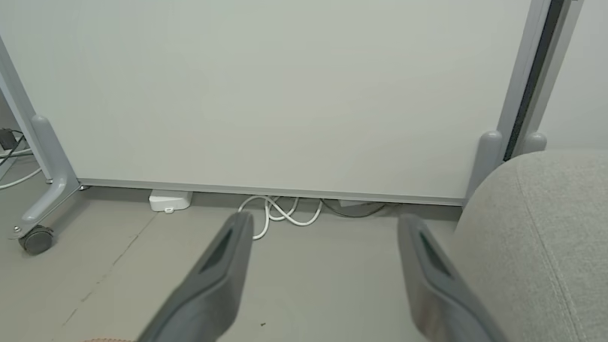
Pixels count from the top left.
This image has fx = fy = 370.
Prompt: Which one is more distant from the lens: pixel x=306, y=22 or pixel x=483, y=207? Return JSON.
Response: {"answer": "pixel x=306, y=22"}

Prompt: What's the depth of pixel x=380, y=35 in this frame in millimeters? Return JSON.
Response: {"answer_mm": 628}

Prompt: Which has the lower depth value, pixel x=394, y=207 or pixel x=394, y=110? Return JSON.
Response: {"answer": "pixel x=394, y=110"}

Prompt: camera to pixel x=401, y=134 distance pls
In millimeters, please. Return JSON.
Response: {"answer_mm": 718}

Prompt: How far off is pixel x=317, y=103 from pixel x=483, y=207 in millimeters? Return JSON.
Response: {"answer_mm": 390}

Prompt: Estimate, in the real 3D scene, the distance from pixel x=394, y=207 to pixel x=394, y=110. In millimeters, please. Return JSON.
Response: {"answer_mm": 282}

